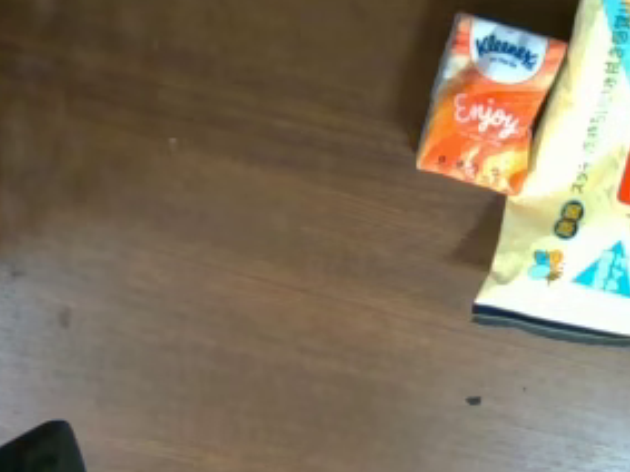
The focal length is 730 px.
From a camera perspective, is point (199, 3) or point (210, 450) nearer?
point (199, 3)

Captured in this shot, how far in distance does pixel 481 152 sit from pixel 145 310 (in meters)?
0.191

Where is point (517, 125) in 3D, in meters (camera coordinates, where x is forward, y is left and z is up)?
(0.319, -0.092, 0.050)

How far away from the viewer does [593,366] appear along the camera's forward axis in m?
0.376

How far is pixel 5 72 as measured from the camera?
0.370 meters

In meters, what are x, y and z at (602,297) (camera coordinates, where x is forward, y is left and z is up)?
(0.336, -0.140, -0.030)

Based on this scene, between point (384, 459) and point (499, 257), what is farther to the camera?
point (384, 459)

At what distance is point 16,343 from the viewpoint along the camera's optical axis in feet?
1.330

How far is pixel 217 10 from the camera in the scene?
352 mm

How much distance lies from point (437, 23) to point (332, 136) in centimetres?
7.6

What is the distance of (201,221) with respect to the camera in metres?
0.379

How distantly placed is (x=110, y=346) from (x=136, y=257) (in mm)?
51

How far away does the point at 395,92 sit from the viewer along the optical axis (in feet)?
1.155

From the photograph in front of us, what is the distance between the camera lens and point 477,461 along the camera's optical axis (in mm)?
397

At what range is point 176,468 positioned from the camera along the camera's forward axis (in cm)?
41.5

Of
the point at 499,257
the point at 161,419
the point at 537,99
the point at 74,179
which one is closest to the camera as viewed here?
the point at 537,99

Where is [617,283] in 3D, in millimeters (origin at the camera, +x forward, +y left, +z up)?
(333, -146, -24)

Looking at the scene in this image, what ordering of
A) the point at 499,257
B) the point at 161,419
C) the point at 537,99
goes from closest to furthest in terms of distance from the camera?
the point at 537,99 < the point at 499,257 < the point at 161,419

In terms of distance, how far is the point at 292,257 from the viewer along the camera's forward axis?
37.9 centimetres

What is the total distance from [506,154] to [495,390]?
13.7cm

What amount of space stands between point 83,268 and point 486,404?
0.221 meters

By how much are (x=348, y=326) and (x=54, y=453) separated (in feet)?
0.961
